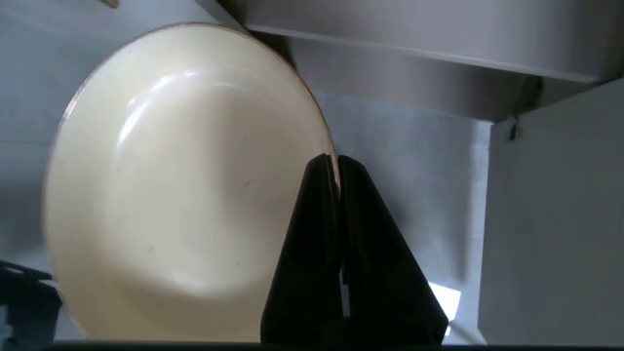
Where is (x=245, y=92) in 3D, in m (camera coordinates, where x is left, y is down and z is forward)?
(0.033, -0.040, 0.156)

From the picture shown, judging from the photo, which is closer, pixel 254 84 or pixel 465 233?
pixel 254 84

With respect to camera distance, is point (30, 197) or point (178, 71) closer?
point (178, 71)

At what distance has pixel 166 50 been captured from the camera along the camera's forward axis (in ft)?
0.50

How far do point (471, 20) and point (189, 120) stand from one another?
0.34 meters

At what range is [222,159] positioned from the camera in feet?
0.54

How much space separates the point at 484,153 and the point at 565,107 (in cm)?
33.1

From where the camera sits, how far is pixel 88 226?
16.5 cm

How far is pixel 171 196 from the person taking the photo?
17.2 cm

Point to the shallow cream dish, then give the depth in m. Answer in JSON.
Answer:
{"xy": [185, 167], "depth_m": 0.170}

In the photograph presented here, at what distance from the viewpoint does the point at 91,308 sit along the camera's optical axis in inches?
5.97

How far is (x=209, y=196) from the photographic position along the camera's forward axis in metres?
0.17

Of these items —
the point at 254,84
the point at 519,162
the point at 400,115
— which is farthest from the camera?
the point at 400,115

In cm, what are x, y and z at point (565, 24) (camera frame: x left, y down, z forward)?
(-26.7, -15.7, 33.4)

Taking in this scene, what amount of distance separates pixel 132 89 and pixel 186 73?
30mm

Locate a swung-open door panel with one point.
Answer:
(556,224)

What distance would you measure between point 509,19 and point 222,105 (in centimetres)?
35.0

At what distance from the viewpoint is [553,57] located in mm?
339

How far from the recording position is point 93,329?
0.15 m
